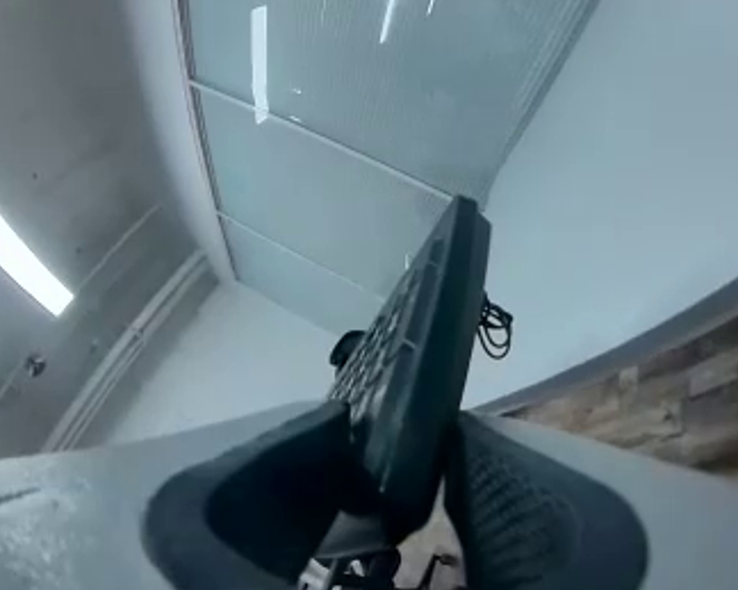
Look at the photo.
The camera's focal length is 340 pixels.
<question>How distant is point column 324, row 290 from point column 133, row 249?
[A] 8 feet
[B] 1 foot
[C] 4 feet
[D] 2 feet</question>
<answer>[A]</answer>
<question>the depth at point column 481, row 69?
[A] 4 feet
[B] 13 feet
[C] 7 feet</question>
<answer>[A]</answer>
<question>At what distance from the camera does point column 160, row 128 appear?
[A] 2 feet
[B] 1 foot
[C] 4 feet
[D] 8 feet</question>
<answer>[D]</answer>
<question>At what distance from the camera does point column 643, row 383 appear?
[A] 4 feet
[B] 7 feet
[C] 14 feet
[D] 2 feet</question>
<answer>[A]</answer>
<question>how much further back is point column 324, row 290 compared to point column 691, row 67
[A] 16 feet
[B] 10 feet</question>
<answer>[B]</answer>
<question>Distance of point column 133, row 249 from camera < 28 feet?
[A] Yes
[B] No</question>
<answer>[A]</answer>
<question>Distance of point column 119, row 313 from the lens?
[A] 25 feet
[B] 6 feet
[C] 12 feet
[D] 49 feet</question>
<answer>[C]</answer>
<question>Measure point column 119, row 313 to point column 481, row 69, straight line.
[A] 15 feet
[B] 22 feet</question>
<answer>[A]</answer>
